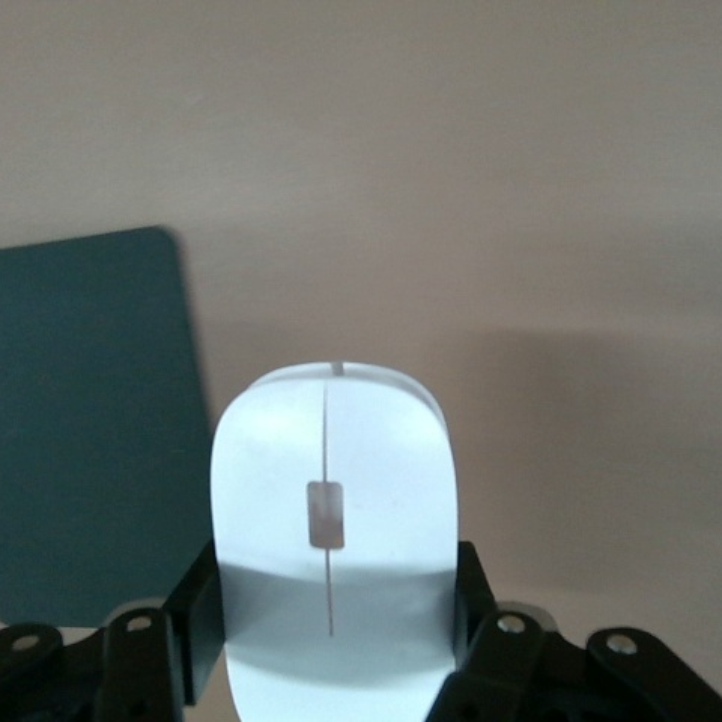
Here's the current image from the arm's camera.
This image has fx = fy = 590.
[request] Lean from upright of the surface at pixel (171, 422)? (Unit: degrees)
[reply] 89
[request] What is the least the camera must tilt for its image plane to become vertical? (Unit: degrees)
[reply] 72
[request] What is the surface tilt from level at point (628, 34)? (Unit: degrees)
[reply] 0
